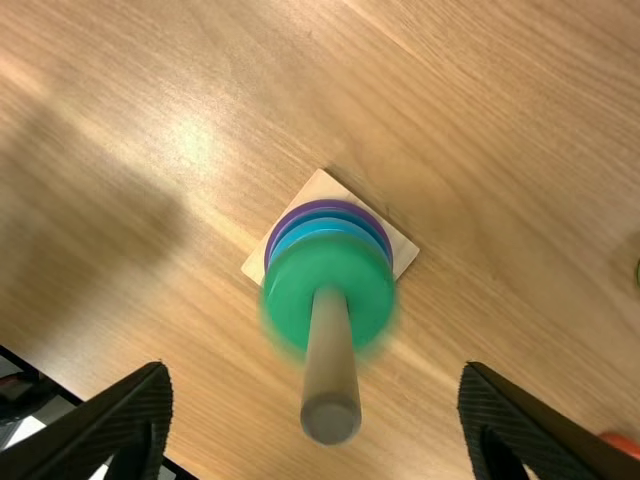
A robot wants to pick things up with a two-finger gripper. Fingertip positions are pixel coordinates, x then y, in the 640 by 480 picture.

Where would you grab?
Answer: [[270, 346], [390, 349]]

